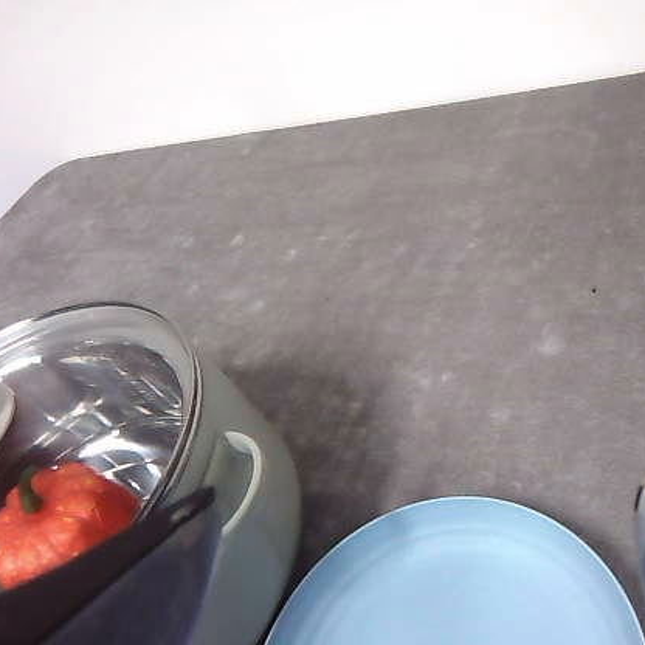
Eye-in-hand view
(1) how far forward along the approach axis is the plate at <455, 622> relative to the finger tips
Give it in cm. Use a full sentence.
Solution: The axial distance from the jaws to the plate at <455, 622> is 18.3 cm.
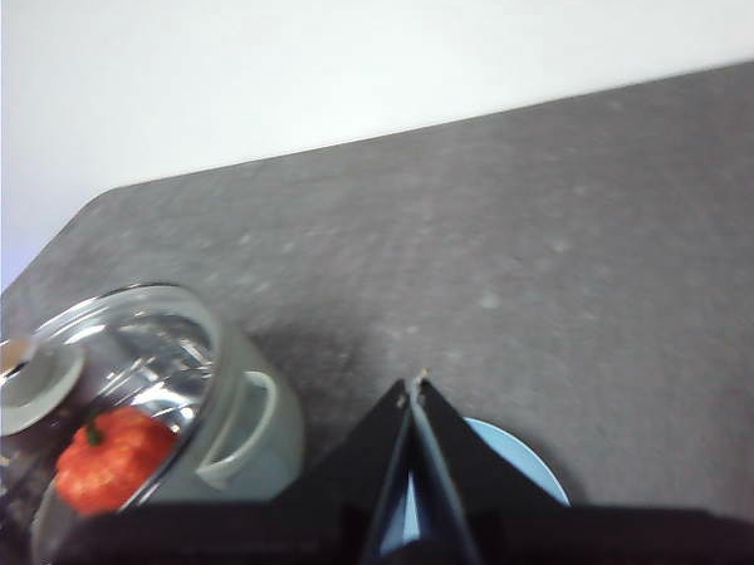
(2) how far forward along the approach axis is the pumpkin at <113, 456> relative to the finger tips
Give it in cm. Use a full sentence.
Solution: The axial distance from the jaws to the pumpkin at <113, 456> is 19.8 cm.
